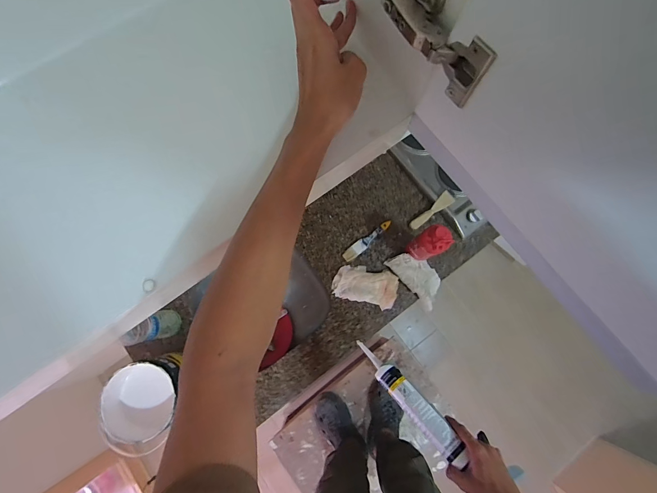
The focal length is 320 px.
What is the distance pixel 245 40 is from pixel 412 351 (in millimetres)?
1819

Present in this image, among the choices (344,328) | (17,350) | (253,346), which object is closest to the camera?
(253,346)

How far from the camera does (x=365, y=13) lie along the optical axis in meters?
0.349

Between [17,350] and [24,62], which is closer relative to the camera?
[24,62]

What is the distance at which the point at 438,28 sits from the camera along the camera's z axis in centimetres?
26.6

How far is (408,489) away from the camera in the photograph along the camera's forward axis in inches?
31.36

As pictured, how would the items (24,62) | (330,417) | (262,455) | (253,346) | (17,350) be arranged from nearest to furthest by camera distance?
(253,346) → (24,62) → (17,350) → (330,417) → (262,455)

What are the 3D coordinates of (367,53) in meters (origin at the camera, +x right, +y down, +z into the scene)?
(0.045, -0.225, 0.370)

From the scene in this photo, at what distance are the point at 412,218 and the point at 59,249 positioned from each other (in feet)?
2.942

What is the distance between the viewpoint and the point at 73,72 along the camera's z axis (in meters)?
0.432

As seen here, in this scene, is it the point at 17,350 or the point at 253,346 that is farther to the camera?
the point at 17,350

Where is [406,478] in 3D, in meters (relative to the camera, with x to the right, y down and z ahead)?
(0.196, 0.579, 0.823)

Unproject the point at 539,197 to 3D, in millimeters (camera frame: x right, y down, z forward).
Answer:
(188, -44, 287)

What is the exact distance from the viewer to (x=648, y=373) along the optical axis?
311 millimetres

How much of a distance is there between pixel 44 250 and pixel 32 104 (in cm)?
19.9

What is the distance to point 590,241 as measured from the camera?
271 millimetres

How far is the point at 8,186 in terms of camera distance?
42.2cm

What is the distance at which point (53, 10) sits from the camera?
0.395 meters

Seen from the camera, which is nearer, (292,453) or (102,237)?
(102,237)

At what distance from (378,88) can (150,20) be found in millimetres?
351

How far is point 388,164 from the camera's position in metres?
1.098

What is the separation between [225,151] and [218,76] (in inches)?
4.65
